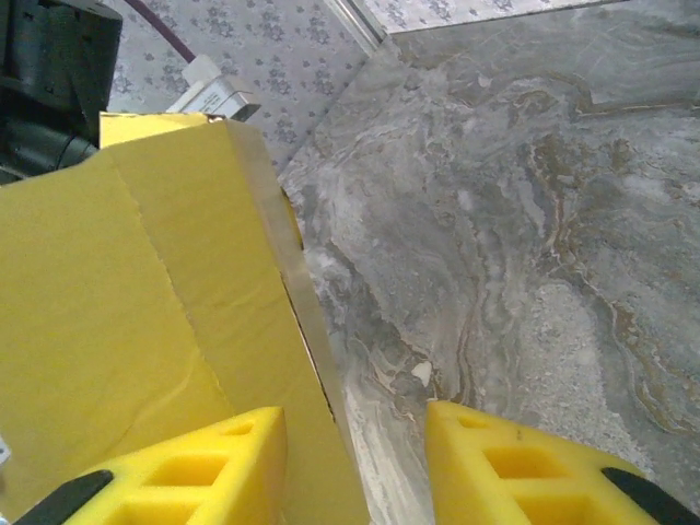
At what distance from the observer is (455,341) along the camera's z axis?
1.160ft

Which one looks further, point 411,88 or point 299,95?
point 299,95

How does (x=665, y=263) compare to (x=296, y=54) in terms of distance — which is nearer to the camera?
(x=665, y=263)

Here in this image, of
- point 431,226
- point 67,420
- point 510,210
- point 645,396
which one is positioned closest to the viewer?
point 67,420

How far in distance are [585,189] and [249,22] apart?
0.61 meters

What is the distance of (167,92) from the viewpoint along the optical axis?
0.68m

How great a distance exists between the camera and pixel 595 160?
0.35 metres

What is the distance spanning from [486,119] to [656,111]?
169 millimetres

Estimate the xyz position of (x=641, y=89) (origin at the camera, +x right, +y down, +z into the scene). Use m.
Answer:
(0.245, -0.147, 0.357)

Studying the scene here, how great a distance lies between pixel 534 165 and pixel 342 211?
257 millimetres

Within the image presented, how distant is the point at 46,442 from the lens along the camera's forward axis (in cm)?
8.9

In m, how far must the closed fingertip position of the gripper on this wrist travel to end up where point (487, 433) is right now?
0.03

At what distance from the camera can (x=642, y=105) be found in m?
0.35

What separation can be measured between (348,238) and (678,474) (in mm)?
384

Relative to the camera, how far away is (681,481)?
0.22 metres

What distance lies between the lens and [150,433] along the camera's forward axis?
0.10m

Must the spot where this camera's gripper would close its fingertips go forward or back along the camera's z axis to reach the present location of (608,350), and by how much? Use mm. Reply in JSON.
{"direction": "forward", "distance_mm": 180}

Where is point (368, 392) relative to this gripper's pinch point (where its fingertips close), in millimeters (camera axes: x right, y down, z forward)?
(14, 82, 295)

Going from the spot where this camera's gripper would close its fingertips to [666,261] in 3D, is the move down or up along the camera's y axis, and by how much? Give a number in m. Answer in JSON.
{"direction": "up", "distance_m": 0.036}

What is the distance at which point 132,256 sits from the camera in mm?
89

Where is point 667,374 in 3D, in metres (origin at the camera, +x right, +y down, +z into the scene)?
(0.184, 0.065, 0.246)

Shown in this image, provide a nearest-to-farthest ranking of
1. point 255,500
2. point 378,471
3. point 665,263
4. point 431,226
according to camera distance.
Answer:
point 255,500
point 665,263
point 378,471
point 431,226

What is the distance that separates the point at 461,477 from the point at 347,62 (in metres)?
0.85

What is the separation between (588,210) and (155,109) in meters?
0.65

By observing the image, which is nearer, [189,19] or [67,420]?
[67,420]

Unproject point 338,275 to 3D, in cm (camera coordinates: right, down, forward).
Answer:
(-1.5, 1.4, 51.0)

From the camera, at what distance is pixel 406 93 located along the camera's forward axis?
0.62 m
